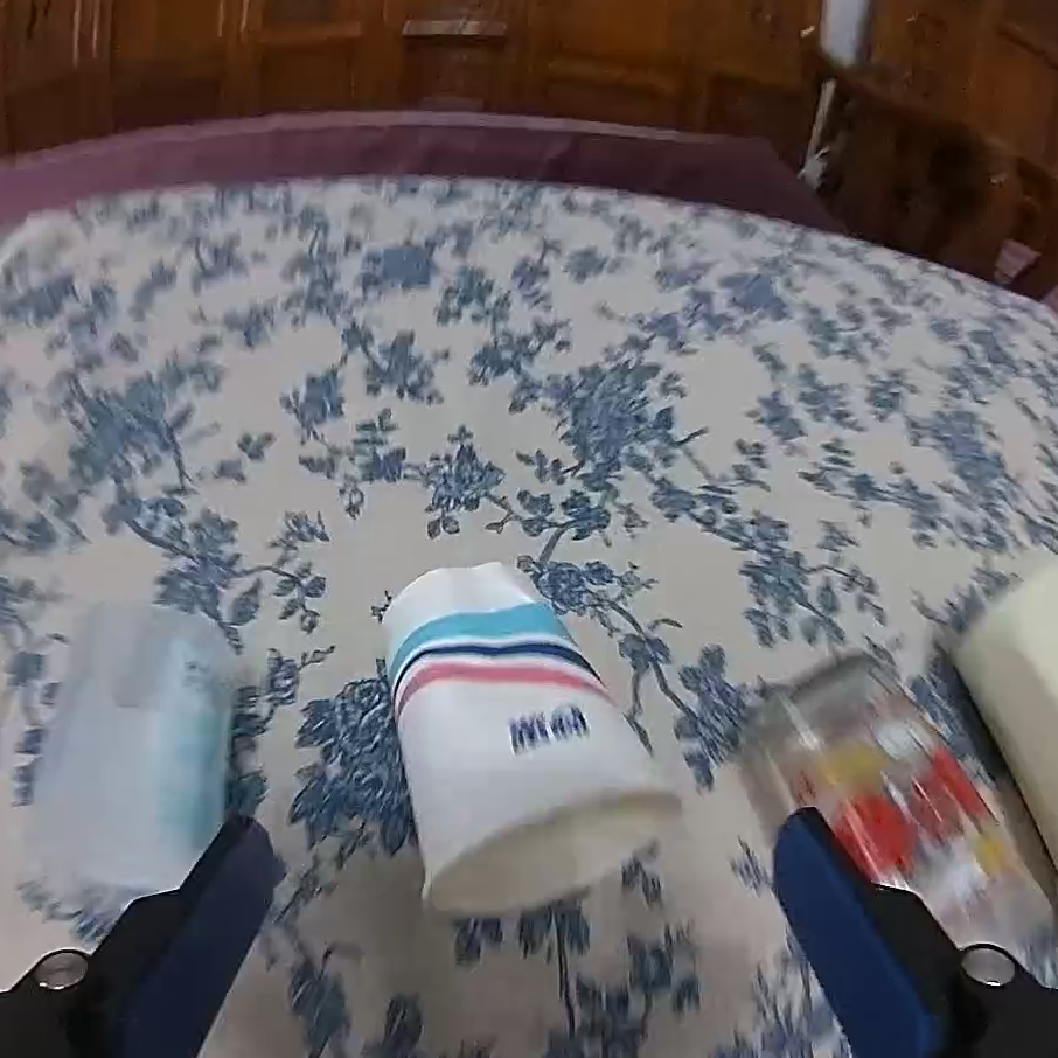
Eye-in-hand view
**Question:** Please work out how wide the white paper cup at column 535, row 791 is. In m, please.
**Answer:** 0.057m.

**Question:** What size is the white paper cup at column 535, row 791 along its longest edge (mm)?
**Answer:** 100mm.

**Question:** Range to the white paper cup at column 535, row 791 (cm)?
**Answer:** 15.9cm.

